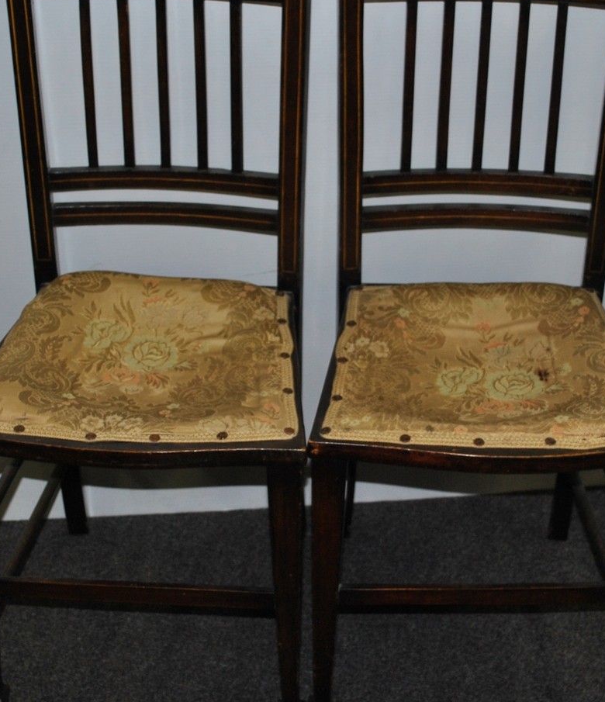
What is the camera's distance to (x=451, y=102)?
155 cm

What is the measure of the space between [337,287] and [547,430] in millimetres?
440

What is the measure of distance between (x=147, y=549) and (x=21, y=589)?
44 cm

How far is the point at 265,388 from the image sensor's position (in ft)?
4.42

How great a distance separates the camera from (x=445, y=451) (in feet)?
4.11

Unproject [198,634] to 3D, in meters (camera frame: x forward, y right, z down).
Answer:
(1.66, -0.16, 0.45)

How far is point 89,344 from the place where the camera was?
4.75 ft

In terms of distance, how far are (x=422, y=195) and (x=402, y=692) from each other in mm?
744

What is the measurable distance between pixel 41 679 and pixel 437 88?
1.07 m

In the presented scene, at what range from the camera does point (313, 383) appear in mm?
1802

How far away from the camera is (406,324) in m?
1.48

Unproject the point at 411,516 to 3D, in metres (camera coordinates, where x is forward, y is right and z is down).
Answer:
(1.89, 0.20, 0.30)

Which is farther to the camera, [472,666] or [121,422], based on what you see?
[472,666]

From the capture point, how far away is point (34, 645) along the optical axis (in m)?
1.64

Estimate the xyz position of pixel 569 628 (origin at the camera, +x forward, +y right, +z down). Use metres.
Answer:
(1.66, 0.42, 0.44)

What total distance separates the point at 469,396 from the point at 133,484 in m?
0.74

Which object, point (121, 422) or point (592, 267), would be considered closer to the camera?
point (121, 422)

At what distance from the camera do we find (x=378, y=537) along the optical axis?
6.05ft

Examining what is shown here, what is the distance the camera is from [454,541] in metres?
1.83

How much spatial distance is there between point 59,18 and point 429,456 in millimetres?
817
